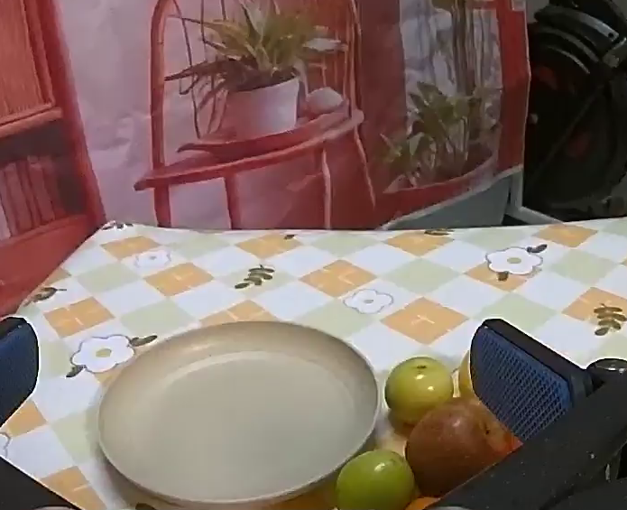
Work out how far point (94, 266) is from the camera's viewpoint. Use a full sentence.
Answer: The z-distance from the camera to point (94, 266) is 71 centimetres.
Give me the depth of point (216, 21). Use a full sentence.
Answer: The camera sees point (216, 21) at a depth of 100 centimetres.
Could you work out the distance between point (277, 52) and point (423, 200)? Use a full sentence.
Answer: The vector from point (277, 52) to point (423, 200) has a length of 50 centimetres.
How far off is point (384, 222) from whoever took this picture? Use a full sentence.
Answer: The depth at point (384, 222) is 137 centimetres.
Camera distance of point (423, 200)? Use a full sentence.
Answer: The estimated depth of point (423, 200) from the camera is 142 centimetres.
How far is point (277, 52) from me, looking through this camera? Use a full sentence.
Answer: The depth of point (277, 52) is 109 centimetres.
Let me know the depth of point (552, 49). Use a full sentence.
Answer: Measured from the camera, point (552, 49) is 149 centimetres away.
